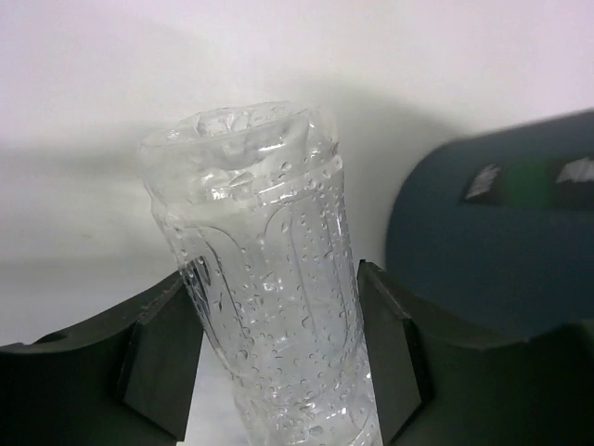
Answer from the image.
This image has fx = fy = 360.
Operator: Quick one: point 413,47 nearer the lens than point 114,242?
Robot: no
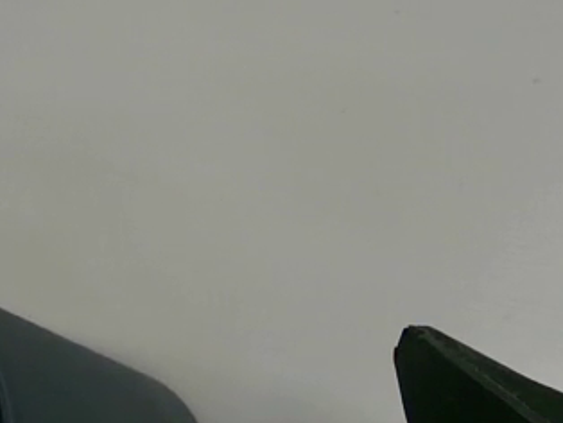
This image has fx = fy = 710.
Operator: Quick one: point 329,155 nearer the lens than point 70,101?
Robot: yes
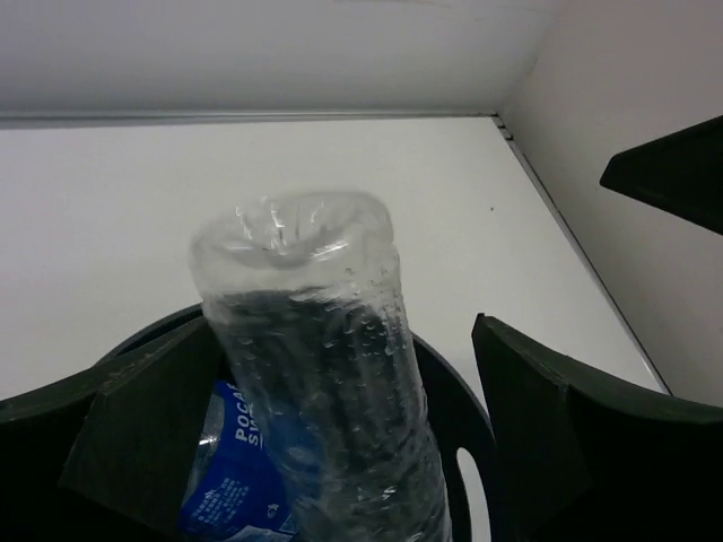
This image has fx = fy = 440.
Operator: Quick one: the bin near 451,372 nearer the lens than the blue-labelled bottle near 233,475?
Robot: no
